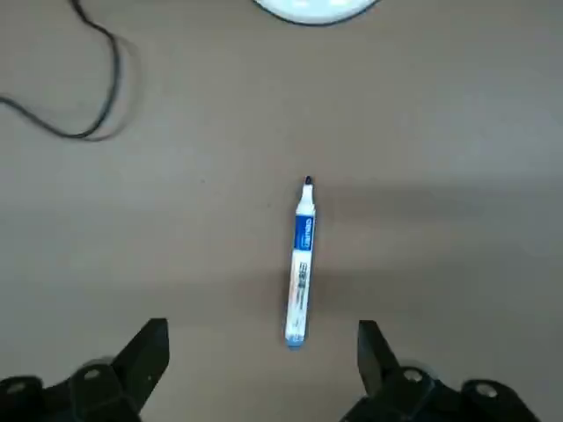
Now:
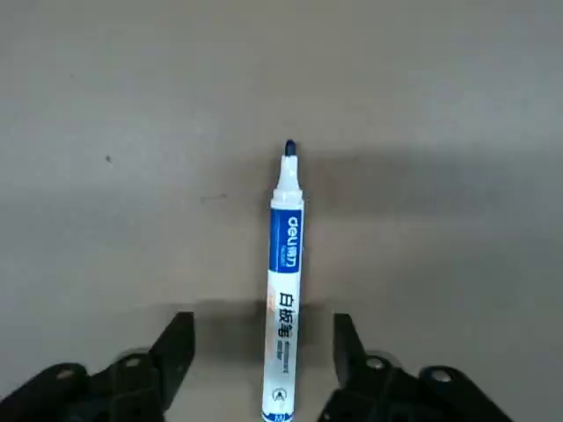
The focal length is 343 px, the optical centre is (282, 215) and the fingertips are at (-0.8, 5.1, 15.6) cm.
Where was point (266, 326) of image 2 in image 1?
[289, 283]
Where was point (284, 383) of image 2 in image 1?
[300, 316]
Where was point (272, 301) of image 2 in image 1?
[294, 267]
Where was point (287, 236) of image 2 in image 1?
[304, 230]
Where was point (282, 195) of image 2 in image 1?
[302, 207]
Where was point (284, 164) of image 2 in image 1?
[304, 189]
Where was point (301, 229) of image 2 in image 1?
[313, 225]
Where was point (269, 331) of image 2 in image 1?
[291, 285]
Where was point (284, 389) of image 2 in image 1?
[300, 319]
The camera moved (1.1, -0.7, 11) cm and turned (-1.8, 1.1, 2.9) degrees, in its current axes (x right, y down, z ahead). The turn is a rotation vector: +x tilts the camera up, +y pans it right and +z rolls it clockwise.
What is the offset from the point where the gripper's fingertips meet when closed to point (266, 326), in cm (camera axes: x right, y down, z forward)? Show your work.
Match in image 1: (289, 283)
Lens distortion: small
Without the rotation = (289, 283) rotated by (1.8, -1.1, -2.9) degrees = (286, 272)
Parallax in y = 272 - 326 = -54 px
Pixels from centre = 272 - 215 = 57 px
Depth = (focal length · move down - pixels from centre · move ahead) / parallax = (343 · (-0.7) - 57 · 11) / (-54) = (-240.1 - 627) / (-54) = -867.1 / (-54) = 16.1 cm
Right of the camera = (x - centre x) · depth / focal length = (266 - 282) · 16.1 / 343 = -0.8 cm
Down from the camera = (y - centre y) · depth / focal length = (326 - 215) · 16.1 / 343 = 5.2 cm
Offset = (right, down, depth) - fingertips = (-0.8, 5.2, 16.1) - (-0.8, 5.1, 15.6) = (0.0, 0.1, 0.5) cm
Between the fingers? yes
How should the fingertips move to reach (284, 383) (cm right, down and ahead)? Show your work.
Match in image 1: (300, 316)
Lens distortion: small
Without the rotation = (300, 316) rotated by (1.8, -1.1, -2.9) degrees = (298, 303)
Parallax in y = 303 - 383 = -80 px
Pixels from centre = 303 - 215 = 88 px
Depth = (focal length · move down - pixels from centre · move ahead) / parallax = (343 · (-0.7) - 88 · 11) / (-80) = (-240.1 - 968) / (-80) = -1208.1 / (-80) = 15.1 cm
Right of the camera = (x - centre x) · depth / focal length = (284 - 282) · 15.1 / 343 = 0.1 cm
Down from the camera = (y - centre y) · depth / focal length = (383 - 215) · 15.1 / 343 = 7.4 cm
Offset = (right, down, depth) - fingertips = (0.1, 7.4, 15.1) - (-0.8, 5.1, 15.6) = (0.9, 2.3, -0.5) cm
Between the fingers? no
